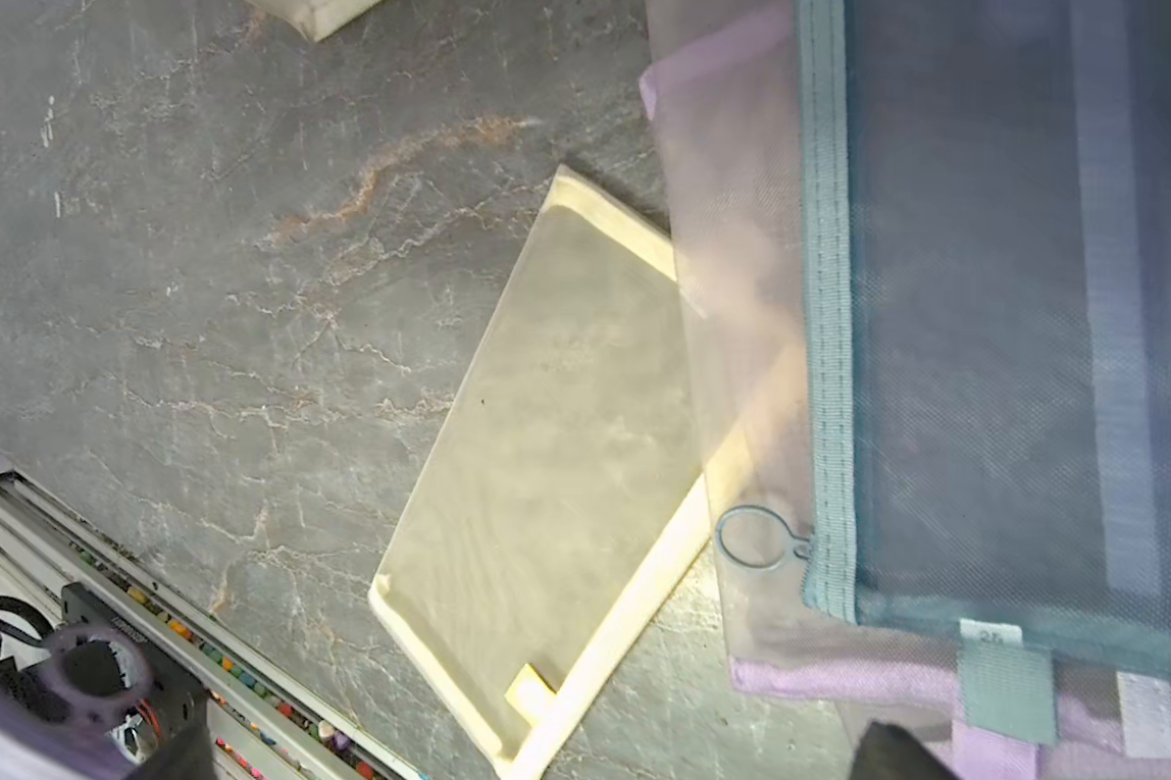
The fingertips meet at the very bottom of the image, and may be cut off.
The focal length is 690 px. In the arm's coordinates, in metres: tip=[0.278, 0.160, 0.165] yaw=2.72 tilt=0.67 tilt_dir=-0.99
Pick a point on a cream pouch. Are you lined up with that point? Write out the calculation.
Cream pouch: at (556, 475)
Spot straight below the gripper: (797, 501)
Gap right in the image: about -0.092 m
Gap up in the image: about -0.006 m, after correcting for the viewing angle (in raw pixels, the point is above the landing spot)
Image right, in the arm's axes = (cos(yaw), sin(yaw)) = (cos(2.72), sin(2.72)) = (-0.912, 0.409)
Image up, in the arm's axes = (-sin(yaw), cos(yaw)) = (-0.409, -0.912)
Move = gap right * image right + gap up * image up = -0.092 * (-0.912, 0.409) + (-0.006) * (-0.409, -0.912) = (0.086, -0.032) m
Goal = tip + move = (0.278, 0.160) + (0.086, -0.032) = (0.364, 0.128) m
Distance to move = sqrt(0.086^2 + (-0.032)^2) = 0.092 m
Lined up (within 0.02 m)? 0.092 >= 0.02, so no
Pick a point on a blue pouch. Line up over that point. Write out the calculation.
Blue pouch: at (1137, 263)
Spot straight below the gripper: (797, 501)
Gap right in the image: about 0.076 m
Gap up in the image: about 0.069 m
Image right, in the arm's axes = (cos(yaw), sin(yaw)) = (cos(2.72), sin(2.72)) = (-0.912, 0.409)
Image up, in the arm's axes = (-sin(yaw), cos(yaw)) = (-0.409, -0.912)
Move = gap right * image right + gap up * image up = 0.076 * (-0.912, 0.409) + 0.069 * (-0.409, -0.912) = (-0.098, -0.032) m
Goal = tip + move = (0.278, 0.160) + (-0.098, -0.032) = (0.180, 0.128) m
Distance to move = sqrt((-0.098)^2 + (-0.032)^2) = 0.103 m
Lined up to begin with (within 0.02 m)? 0.103 >= 0.02, so no
